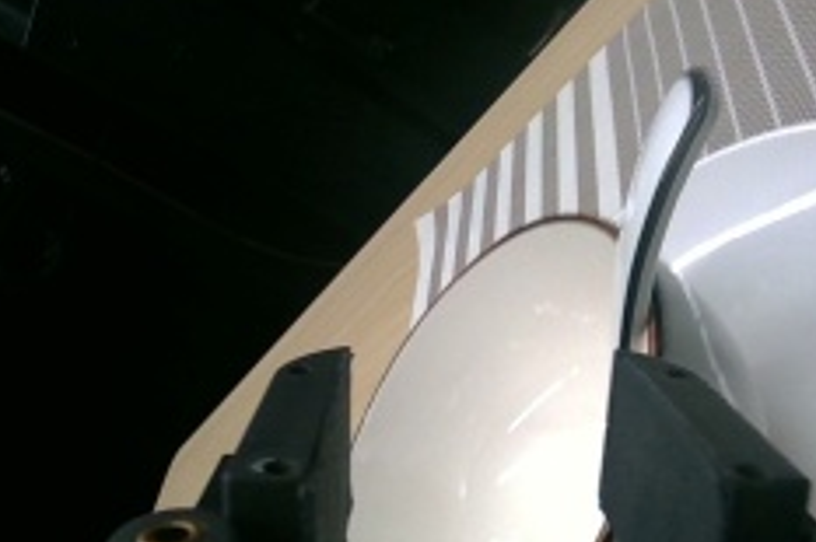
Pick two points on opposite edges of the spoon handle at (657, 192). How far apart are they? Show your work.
True size ≈ 4.0 cm
Edges: (617, 313), (699, 67)
Apparent size = sqrt((699 - 617)^2 + (313 - 67)^2) = 259 px
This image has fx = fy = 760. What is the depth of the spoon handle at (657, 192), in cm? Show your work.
Depth = focal length * true size / apparent size = 760 * 4.0 / 259 = 11.7 cm
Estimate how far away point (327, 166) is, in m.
1.573
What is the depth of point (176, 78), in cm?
147.2
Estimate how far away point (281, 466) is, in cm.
7.5
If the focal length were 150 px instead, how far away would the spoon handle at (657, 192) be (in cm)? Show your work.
Depth = focal length * true size / apparent size = 150 * 4.0 / 259 = 2.3 cm
